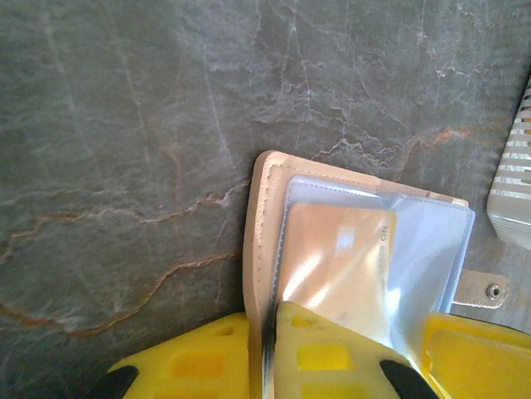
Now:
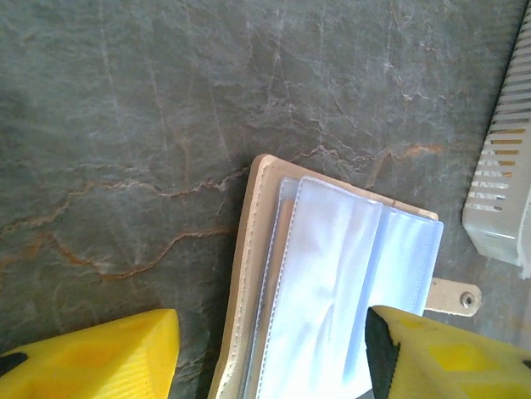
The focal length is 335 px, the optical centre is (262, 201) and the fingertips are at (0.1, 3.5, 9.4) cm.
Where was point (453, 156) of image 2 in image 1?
[482, 139]
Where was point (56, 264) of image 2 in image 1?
[1, 331]
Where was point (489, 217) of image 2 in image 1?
[514, 203]
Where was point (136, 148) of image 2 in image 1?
[106, 163]
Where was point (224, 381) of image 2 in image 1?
out of view
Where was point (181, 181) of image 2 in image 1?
[172, 200]
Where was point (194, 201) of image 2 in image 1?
[190, 224]
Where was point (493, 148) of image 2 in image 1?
[523, 126]
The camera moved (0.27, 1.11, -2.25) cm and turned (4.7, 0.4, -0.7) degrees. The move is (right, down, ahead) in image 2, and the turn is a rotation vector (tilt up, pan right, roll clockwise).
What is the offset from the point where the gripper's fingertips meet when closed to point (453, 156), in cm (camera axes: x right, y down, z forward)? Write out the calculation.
Match in image 1: (482, 139)
Lens distortion: small
Without the rotation = (482, 139) rotated by (-4.7, -0.4, 0.7) degrees = (477, 170)
Disparity in x = 477 - 453 = 24 px
Pixels from centre = 477 - 262 = 215 px
Depth = (focal length × move right - pixels from centre × move ahead) / disparity = (335 × 0.27 - 215 × (-2.25)) / 24 = (90.45 - (-483.75)) / 24 = 574.2 / 24 = 23.9 cm
Right of the camera ≈ 13.8 cm
Down from the camera ≈ -3.2 cm
Offset = (right, down, depth) - fingertips = (13.8, -3.2, 23.9) - (0.1, 3.5, 9.4) = (13.7, -6.7, 14.5) cm
Between the fingers? no
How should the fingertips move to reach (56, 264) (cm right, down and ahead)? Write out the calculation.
Match in image 1: (1, 331)
Lens distortion: small
Without the rotation = (1, 331) rotated by (-4.7, -0.4, 0.7) degrees = (-14, 361)
Disparity in y = 361 - 264 = 97 px
Pixels from centre = 361 - 201 = 160 px
Depth = (focal length × move down - pixels from centre × move ahead) / disparity = (335 × 1.11 - 160 × (-2.25)) / 97 = (371.85 - (-360)) / 97 = 731.85 / 97 = 7.5 cm
Right of the camera = (x - centre x) × depth / focal length = (56 - 262) × 7.5 / 335 = -4.6 cm
Down from the camera = (y - centre y) × depth / focal length = (264 - 201) × 7.5 / 335 = 1.4 cm
Offset = (right, down, depth) - fingertips = (-4.6, 1.4, 7.5) - (0.1, 3.5, 9.4) = (-4.7, -2.1, -1.9) cm
Between the fingers? no
